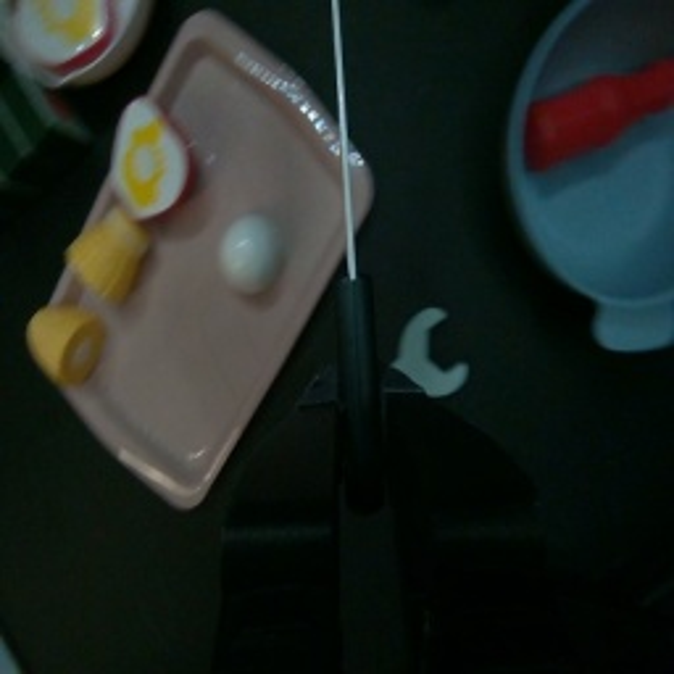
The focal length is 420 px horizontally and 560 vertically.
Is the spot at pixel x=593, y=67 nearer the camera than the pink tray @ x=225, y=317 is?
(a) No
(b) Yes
b
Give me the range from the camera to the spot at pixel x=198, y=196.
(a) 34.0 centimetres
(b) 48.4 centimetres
a
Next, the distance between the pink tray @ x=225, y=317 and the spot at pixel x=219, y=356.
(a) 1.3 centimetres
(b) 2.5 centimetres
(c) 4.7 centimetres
b
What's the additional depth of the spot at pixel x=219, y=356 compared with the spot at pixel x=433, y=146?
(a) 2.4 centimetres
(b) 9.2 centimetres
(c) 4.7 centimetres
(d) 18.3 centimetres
c
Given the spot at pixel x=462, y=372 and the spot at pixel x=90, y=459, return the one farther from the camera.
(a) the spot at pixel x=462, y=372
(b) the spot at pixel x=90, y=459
b
